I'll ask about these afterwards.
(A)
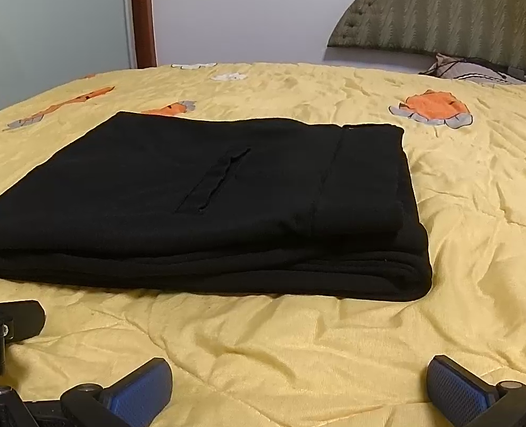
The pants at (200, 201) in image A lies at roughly 0.203 m from the camera.
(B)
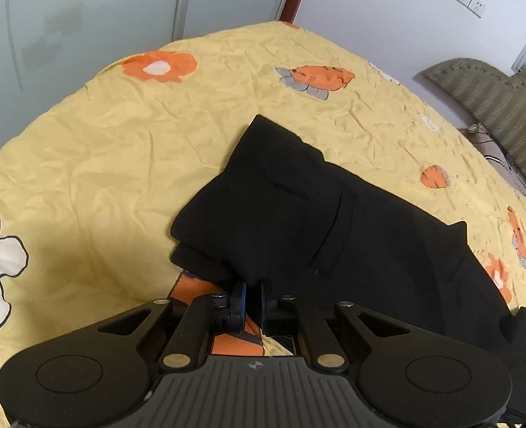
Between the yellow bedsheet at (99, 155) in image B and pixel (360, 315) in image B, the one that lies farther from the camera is the yellow bedsheet at (99, 155) in image B.
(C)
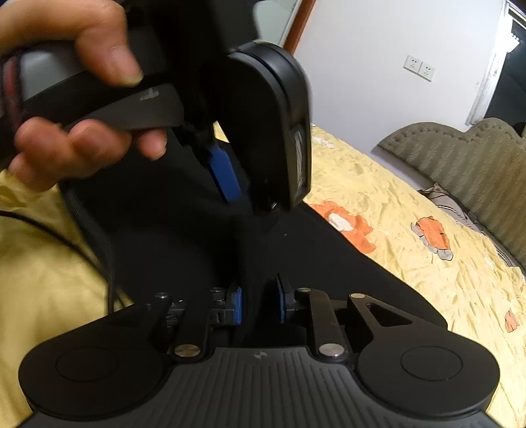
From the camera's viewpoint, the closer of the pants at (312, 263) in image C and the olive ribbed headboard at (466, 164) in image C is the pants.
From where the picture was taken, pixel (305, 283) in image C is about 0.160 m away.
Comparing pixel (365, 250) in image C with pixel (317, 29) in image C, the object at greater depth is pixel (317, 29) in image C.
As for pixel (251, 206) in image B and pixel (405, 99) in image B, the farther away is pixel (405, 99) in image B.
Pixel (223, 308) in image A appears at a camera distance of 0.169 m.
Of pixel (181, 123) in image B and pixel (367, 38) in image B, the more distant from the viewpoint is pixel (367, 38) in image B.
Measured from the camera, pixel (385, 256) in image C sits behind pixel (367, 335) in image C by 0.174 m.
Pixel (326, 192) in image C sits 0.308 m from the camera.
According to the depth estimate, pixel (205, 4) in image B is 0.593 m from the camera.
